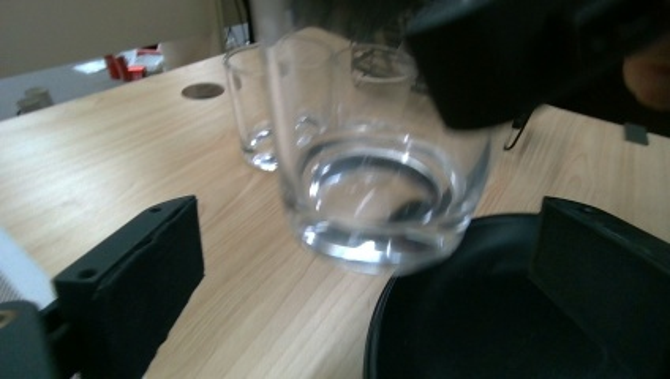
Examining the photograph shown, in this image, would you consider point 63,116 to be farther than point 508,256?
Yes

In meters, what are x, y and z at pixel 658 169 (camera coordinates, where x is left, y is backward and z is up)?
(-0.311, -0.327, 0.019)

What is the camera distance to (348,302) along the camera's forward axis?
0.647 ft

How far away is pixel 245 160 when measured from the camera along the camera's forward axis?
0.985ft

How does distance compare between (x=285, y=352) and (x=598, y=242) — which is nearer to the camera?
(x=598, y=242)

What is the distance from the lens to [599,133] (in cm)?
37.8

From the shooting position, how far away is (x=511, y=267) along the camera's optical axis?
0.665 ft

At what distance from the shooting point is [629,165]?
0.331 metres

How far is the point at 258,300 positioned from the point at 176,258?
12.9 centimetres

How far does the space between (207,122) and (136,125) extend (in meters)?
0.068

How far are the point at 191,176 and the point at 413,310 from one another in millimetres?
205

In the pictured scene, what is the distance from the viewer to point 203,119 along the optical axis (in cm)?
35.5

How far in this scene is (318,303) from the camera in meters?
0.196

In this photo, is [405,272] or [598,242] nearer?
[598,242]

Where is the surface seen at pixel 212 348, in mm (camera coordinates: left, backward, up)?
(62, -172, -80)

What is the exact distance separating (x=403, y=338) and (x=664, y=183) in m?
0.317

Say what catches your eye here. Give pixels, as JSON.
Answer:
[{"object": "glass", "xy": [380, 190]}]

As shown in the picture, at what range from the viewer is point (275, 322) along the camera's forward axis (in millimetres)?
185
